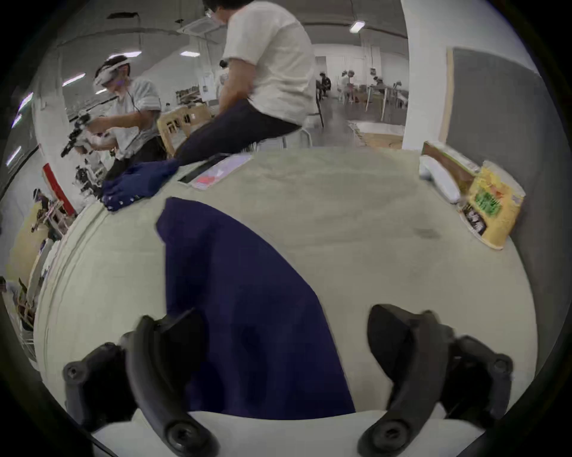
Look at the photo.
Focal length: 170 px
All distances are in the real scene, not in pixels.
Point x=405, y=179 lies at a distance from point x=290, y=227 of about 25.8 centimetres.
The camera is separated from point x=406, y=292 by 13.5 centimetres.
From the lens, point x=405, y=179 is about 27.3 centimetres away.
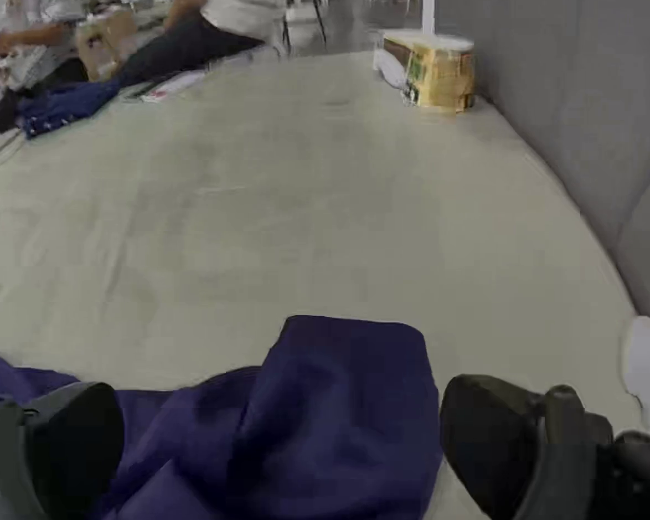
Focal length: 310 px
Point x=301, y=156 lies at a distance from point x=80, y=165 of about 38.0 centimetres.
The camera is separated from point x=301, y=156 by 36.8 centimetres.
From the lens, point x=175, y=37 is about 66.5 centimetres away.
